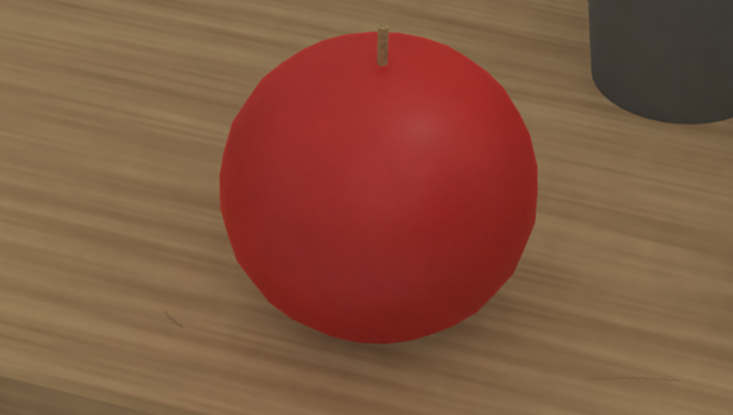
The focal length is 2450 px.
Which is nearer to the camera, would you say: point <615, 379> or point <126, 28>?
I'd say point <615, 379>.

please estimate depth for point <389, 191>
I need it in centimetres.
Looks like 55.7 centimeters.

Distance of point <659, 52> from the lens (centimetres)?
About 66.9 centimeters from the camera.

Guess how far point <341, 54> is from the lens. I need it in centimetres.
57.9 centimeters or so.

Now find how far point <659, 52> is from point <389, 191>. I need it in centimetres.
Looks like 14.0 centimeters.

Which is farther from the spot the photo was taken from, point <520, 94> or point <513, 187>?
The farther one is point <520, 94>.

